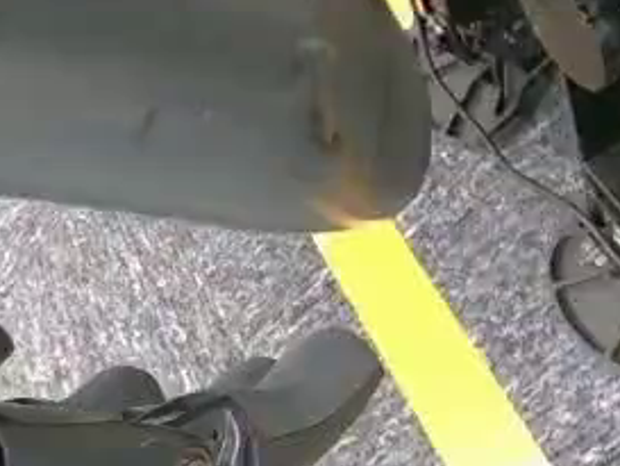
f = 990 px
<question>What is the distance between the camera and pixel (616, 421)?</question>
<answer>~22.5 inches</answer>
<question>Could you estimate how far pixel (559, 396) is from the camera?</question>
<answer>~23.3 inches</answer>
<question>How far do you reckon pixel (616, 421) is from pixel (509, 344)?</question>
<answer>~2.9 inches</answer>
